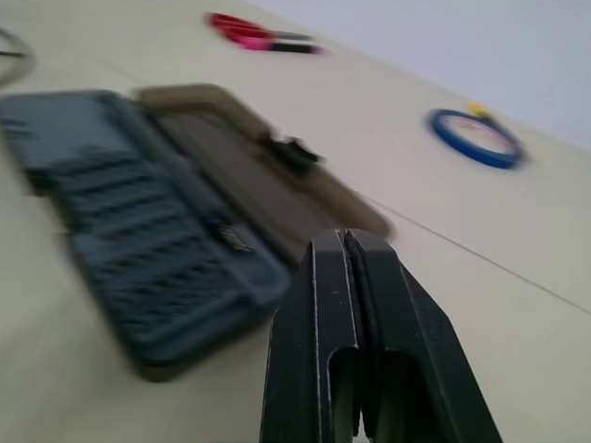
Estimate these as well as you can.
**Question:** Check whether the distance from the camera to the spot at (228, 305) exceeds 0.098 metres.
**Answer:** yes

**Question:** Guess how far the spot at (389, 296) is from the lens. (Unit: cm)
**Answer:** Roughly 6.6 centimetres from the viewpoint.

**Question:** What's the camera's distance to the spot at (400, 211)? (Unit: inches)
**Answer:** Maybe 11.5 inches.

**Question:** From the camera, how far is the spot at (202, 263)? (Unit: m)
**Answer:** Roughly 0.171 metres from the viewpoint.

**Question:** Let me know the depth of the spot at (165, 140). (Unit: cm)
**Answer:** Its depth is about 23.6 centimetres.

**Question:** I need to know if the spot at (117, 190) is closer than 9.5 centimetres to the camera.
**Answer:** no

